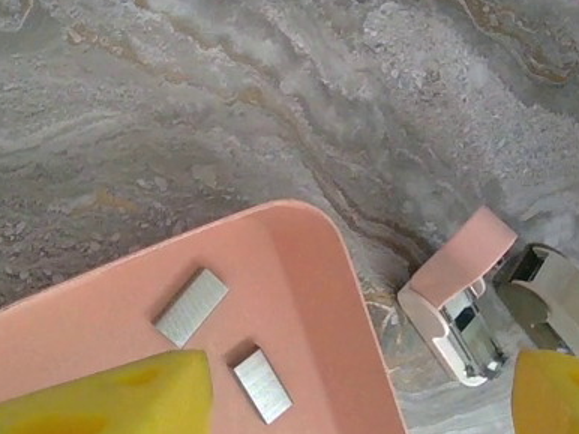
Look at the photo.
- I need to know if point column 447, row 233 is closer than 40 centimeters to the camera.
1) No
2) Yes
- 2
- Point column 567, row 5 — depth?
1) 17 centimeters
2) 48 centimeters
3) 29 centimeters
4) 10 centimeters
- 3
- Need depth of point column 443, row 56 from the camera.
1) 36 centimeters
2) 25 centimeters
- 2
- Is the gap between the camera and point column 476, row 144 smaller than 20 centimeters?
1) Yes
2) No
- 2
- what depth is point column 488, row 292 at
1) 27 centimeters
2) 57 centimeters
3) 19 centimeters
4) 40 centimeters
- 1
